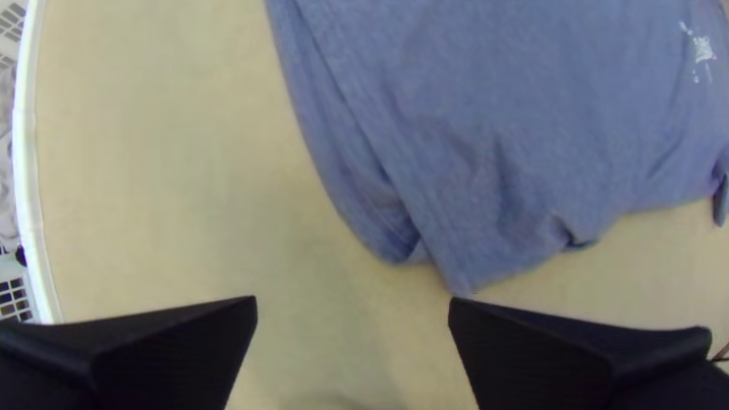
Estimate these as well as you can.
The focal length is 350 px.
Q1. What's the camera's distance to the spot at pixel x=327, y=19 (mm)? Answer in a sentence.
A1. The distance from the camera to the spot at pixel x=327, y=19 is 211 mm.

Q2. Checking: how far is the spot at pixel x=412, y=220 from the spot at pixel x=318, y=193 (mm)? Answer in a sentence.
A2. Measured point to point, the spot at pixel x=412, y=220 and the spot at pixel x=318, y=193 are 61 mm apart.

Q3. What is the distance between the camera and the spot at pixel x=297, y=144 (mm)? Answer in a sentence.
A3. The spot at pixel x=297, y=144 has a depth from the camera of 213 mm.

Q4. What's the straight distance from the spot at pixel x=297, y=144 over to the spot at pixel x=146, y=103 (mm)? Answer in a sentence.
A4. Measured point to point, the spot at pixel x=297, y=144 and the spot at pixel x=146, y=103 are 117 mm apart.

